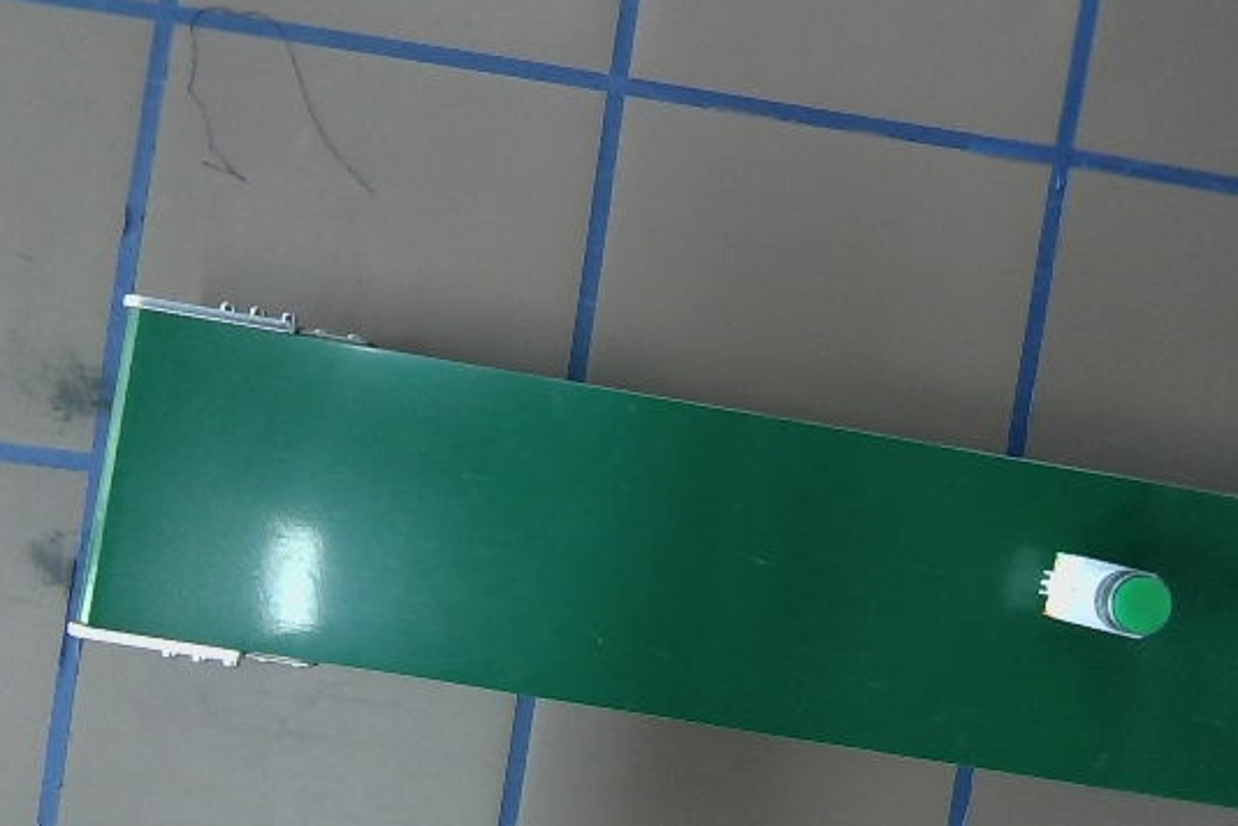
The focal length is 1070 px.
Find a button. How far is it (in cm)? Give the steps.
Position in the image: (1107, 599)
Endpoints: (1042, 581), (1168, 613)
Span in the image = √((1168 - 1042)² + (613 - 581)²) = 130 px
Physical span ≈ 6.1 cm
Distance = focal length × physical span / span in the image = 1070 × 6.1 / 130 = 50.2 cm
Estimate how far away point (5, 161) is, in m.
0.568
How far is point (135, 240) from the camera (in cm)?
57.1
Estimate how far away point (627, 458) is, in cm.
50.9
